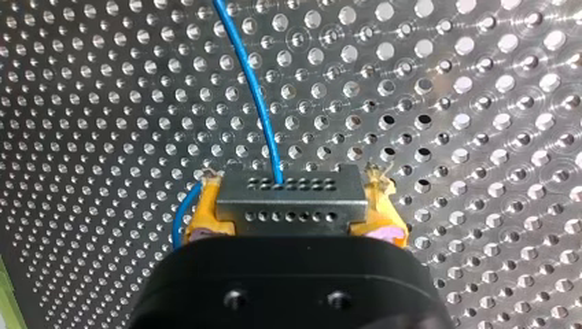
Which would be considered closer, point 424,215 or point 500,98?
point 500,98

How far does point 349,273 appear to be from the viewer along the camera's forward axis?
0.268ft

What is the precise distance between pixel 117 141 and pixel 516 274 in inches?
12.56

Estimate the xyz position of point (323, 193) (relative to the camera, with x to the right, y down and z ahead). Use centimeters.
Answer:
(0.9, 0.5, 12.5)

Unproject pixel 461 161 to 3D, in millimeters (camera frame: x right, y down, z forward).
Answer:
(105, -9, 257)

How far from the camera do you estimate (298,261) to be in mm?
85

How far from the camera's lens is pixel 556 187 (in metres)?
0.244

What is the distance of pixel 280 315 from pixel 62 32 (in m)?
0.341

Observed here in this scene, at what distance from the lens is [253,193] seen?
125mm

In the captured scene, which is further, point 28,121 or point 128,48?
point 28,121

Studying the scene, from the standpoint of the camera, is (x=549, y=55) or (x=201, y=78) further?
(x=201, y=78)

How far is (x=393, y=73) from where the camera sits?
25.1 centimetres

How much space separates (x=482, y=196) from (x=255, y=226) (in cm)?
18.8

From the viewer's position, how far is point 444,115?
250 millimetres

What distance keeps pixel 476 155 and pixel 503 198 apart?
3.2 centimetres

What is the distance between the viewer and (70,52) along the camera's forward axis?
1.083ft

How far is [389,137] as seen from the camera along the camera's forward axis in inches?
10.53
